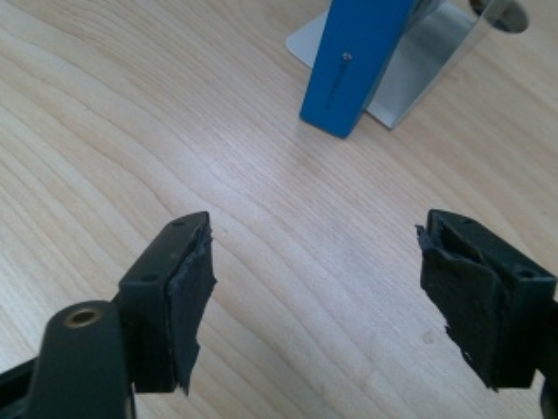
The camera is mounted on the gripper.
Operator: Along the camera's viewing axis, how much farther is pixel 250,37 than the blue book @ 360,60? No need to be exact.
Robot: by 64 millimeters
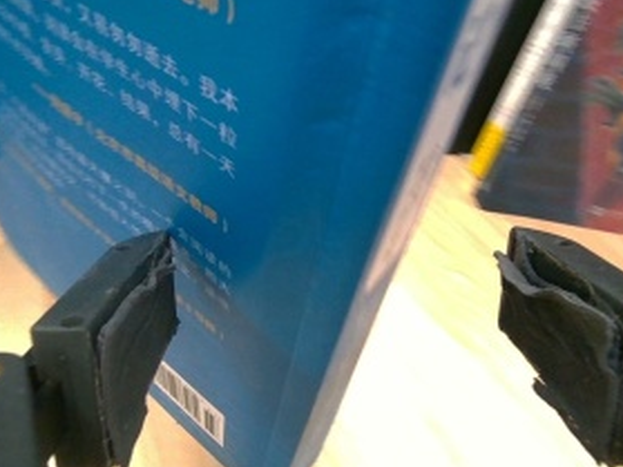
Operator: Along the camera's viewing axis, how much farther is the barcode @ 190,398 than the back cover @ 195,124? No need to be exact.
Robot: by 67 millimeters
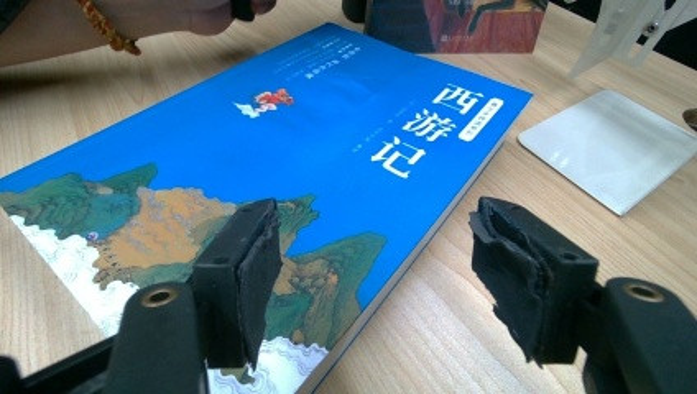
Operator: Along the camera's viewing axis, how much farther is the cover @ 288,138 than pixel 424,370? No need to be exact.
Robot: by 40 millimeters
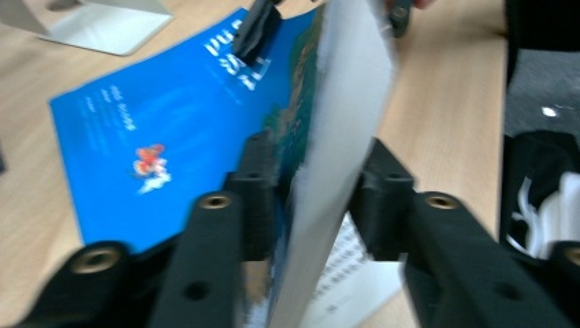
Operator: Along the camera's viewing axis, how much farther is pixel 112,56 than pixel 52,153? No need to be exact.
Robot: by 75 millimeters
